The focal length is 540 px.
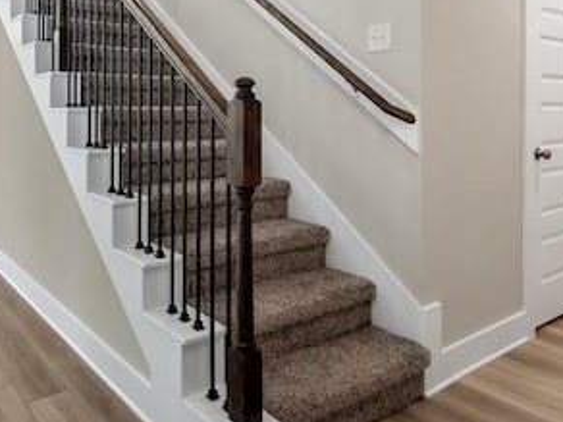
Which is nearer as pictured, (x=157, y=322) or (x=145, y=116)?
(x=157, y=322)

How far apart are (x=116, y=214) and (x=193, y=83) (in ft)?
2.32

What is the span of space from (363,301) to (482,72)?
47.2 inches

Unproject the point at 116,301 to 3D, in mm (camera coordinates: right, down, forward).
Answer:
(-717, 386, 2297)

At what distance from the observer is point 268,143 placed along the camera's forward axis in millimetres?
3019

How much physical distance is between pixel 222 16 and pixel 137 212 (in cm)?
155

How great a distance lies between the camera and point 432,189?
98.2 inches

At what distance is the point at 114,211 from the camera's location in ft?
7.10

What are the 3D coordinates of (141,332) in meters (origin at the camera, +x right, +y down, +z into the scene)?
(-0.54, 0.46, 2.07)

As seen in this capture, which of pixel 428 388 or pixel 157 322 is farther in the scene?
pixel 428 388

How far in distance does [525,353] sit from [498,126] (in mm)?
1106

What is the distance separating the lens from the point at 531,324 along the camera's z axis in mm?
3198

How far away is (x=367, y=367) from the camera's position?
2.30 m

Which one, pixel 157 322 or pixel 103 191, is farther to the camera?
pixel 103 191

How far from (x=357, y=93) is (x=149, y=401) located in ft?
5.18

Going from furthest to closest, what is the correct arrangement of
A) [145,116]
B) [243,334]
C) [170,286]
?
1. [145,116]
2. [170,286]
3. [243,334]

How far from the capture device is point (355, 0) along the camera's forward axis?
98.7 inches

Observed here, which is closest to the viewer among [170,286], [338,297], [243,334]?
[243,334]

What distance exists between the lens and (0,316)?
295cm

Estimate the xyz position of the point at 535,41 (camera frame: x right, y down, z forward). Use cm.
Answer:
(127, -90, 304)

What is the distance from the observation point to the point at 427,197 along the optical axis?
2.47m

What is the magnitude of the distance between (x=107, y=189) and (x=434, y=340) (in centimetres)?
155

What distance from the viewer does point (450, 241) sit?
263 cm
